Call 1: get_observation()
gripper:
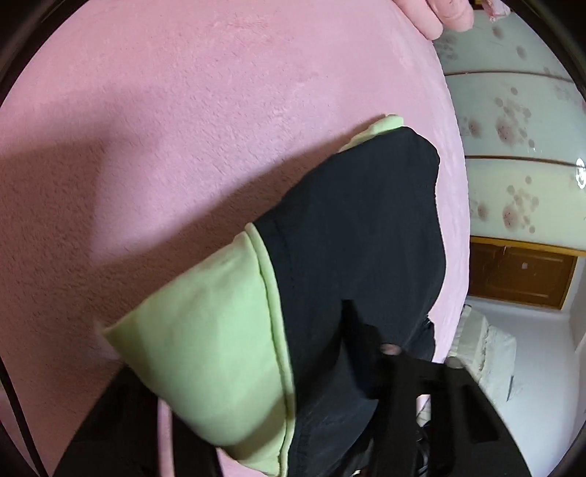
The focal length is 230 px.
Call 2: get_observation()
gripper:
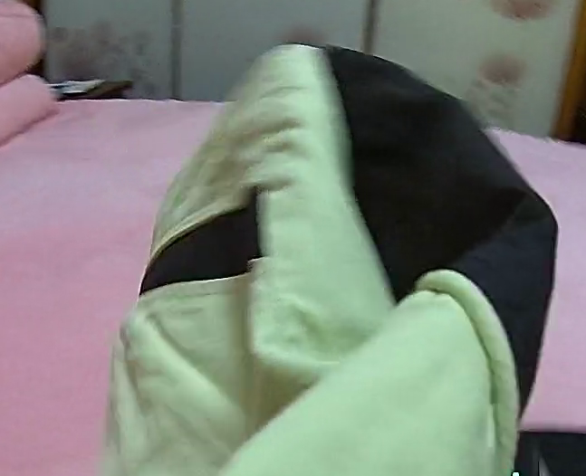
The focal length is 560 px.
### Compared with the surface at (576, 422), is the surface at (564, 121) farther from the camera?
Yes.

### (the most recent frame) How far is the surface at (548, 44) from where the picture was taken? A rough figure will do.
About 170 centimeters from the camera.

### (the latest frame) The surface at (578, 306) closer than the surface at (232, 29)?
Yes.

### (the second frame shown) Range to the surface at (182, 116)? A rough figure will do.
Roughly 118 centimeters.

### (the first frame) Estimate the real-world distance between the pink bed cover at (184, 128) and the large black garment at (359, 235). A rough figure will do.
Just about 11 centimeters.

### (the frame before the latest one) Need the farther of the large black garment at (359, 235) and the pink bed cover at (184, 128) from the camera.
I think the large black garment.

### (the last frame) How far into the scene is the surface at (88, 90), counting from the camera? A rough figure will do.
About 183 centimeters from the camera.

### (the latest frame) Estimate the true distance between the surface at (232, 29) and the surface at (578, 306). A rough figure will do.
Estimated: 169 centimeters.

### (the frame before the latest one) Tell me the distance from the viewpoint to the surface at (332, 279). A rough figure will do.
Its depth is about 11 centimeters.

